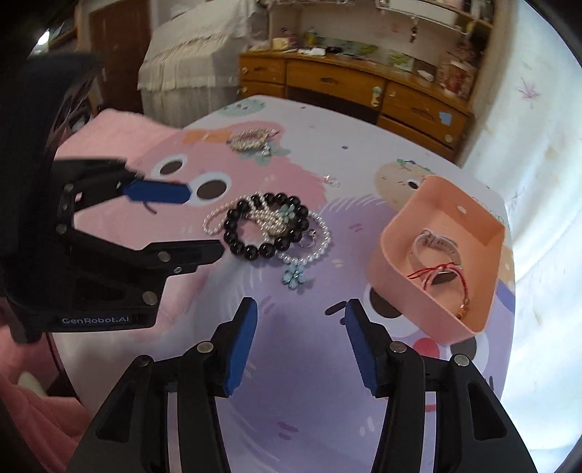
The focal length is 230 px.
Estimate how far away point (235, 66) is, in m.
1.018
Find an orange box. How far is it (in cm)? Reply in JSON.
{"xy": [439, 207], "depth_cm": 27.5}
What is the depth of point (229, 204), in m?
0.260
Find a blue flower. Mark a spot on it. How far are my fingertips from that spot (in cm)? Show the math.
Where the fingertips would meet: pixel (301, 310), depth ≈ 12.9 cm
Blue flower: pixel (294, 276), depth ≈ 21.1 cm
Forward = object depth - fingertip depth = 21.1 - 12.9 = 8.2 cm
Right of the fingertips ≈ -0.7 cm
Down from the fingertips ≈ -1.0 cm
Distance = √(forward² + right² + down²) = √(8.2² + (-0.7)² + (-1.0)²) = 8.3 cm
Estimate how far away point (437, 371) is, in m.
0.065
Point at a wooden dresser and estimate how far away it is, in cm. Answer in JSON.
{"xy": [411, 107], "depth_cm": 67.0}
